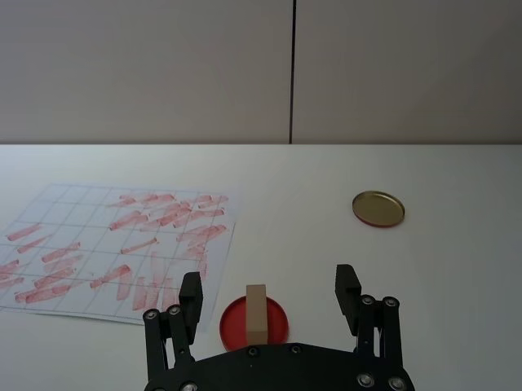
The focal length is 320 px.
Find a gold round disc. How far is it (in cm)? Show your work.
Pixel: (376, 208)
Edges: (352, 208), (404, 208)
Size in the image = 404 − 352 = 52 px
Actual size ≈ 7.1 cm
Depth = focal length × actual size / size in the image = 320 × 7.1 / 52 = 43.7 cm
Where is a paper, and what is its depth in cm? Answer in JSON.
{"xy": [91, 252], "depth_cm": 38.7}
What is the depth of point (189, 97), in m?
0.52
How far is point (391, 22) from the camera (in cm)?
44.2
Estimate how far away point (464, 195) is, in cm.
46.6
